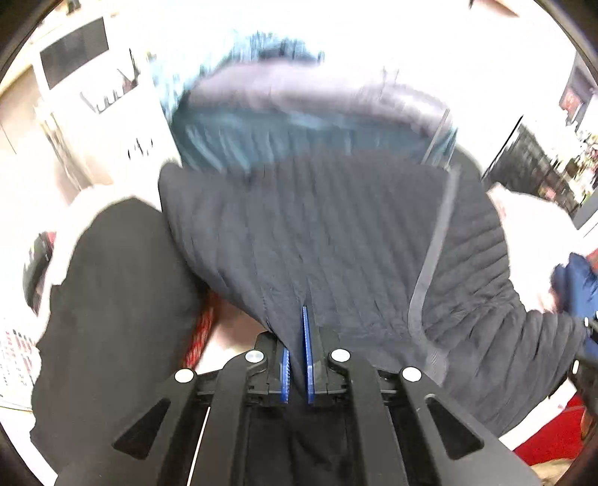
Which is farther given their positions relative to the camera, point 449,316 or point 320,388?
point 449,316

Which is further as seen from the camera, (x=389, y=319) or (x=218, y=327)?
(x=218, y=327)

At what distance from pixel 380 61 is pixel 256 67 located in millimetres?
643

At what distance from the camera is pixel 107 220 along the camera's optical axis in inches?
11.78

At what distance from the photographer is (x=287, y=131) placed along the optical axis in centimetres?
91.1

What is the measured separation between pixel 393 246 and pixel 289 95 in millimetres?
831

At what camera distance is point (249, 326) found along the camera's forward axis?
28.9 centimetres

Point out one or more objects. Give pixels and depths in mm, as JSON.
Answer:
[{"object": "dark quilted jacket", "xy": [329, 232], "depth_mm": 213}]

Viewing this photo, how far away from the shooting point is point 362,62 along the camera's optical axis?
837mm

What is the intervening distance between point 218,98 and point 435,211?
105.4 centimetres

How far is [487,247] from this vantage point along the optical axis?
192 millimetres

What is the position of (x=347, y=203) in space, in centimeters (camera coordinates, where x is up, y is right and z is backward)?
(4.8, 5.0, -22.6)

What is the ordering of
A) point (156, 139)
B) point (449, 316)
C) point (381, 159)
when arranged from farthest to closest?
point (156, 139), point (381, 159), point (449, 316)

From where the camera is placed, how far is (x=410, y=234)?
0.205 meters

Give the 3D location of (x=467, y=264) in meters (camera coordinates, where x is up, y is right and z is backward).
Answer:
(-0.014, 0.170, -0.185)

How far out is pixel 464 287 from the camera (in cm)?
18.1

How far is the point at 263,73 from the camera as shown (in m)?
0.811

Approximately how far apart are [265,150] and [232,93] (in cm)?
33.8
